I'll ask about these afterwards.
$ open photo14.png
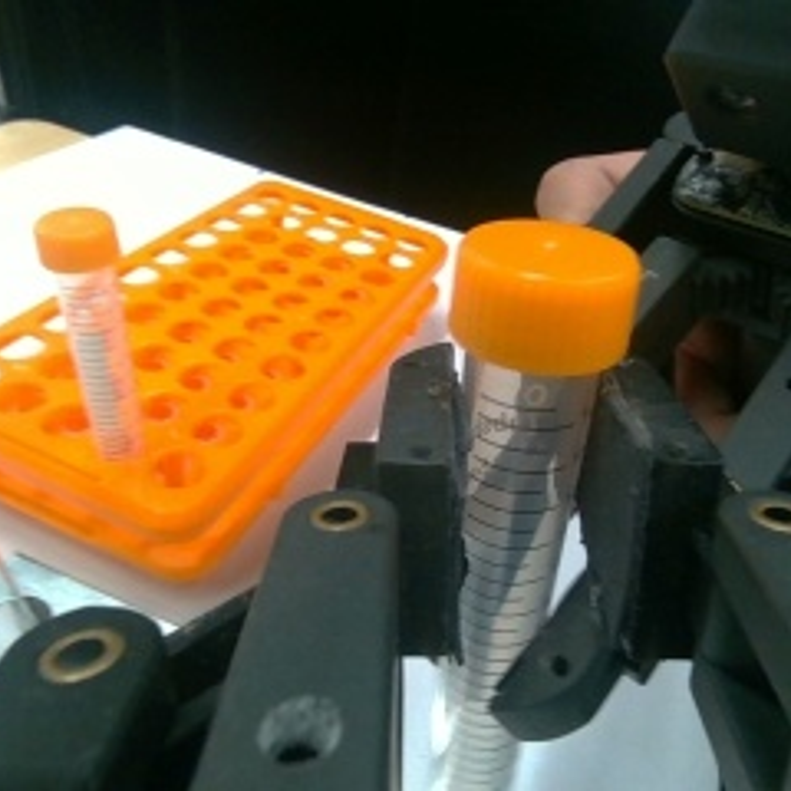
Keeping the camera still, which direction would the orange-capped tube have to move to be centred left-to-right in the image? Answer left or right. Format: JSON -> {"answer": "right"}
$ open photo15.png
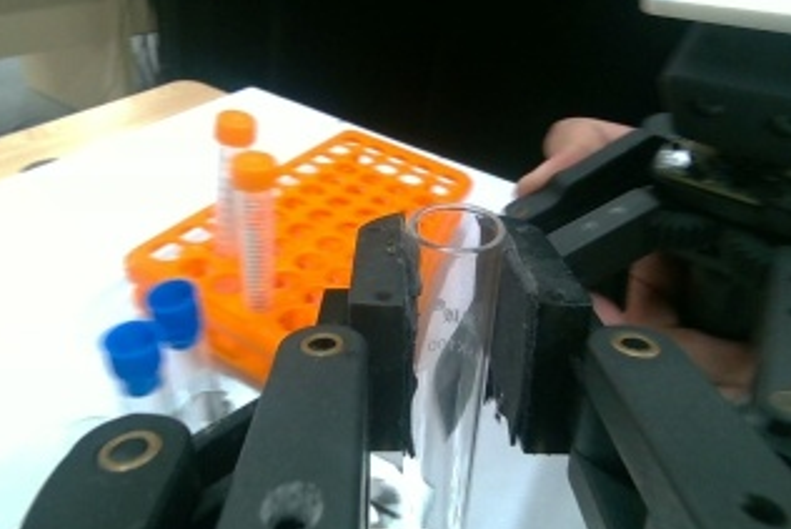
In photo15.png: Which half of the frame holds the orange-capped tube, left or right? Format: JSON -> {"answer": "left"}
